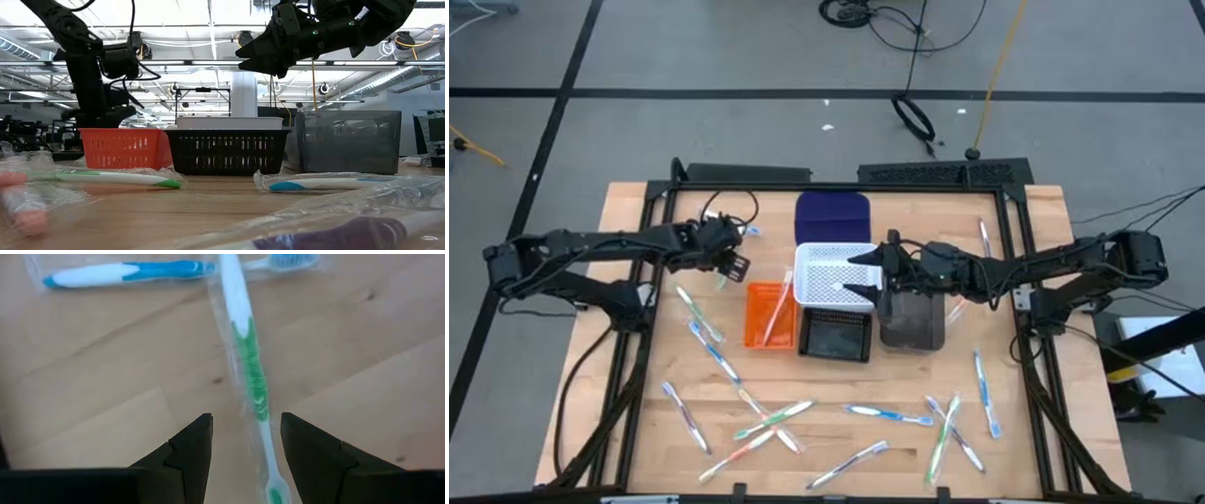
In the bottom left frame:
If you want to line up with the blue-handled toothbrush @ (132, 273), is it a left or a right move?
A) right
B) left

B)

Along the gripper's forward direction, how far do the fingertips have left to the green-handled toothbrush @ (251, 373)?
A) 2.6 centimeters
B) 1.3 centimeters

A)

Robot, how far up or down in your own frame do you need to shift to line up with the green-handled toothbrush @ (251, 373)?

1.6 centimeters up

If I wanted my jaws lined up with the green-handled toothbrush @ (251, 373), how far would I slide sideways?

0.5 centimeters to the right

How much distance separates the camera from the blue-handled toothbrush @ (132, 273)?
A) 21.5 centimeters
B) 14.2 centimeters
C) 49.3 centimeters
D) 32.5 centimeters

B)

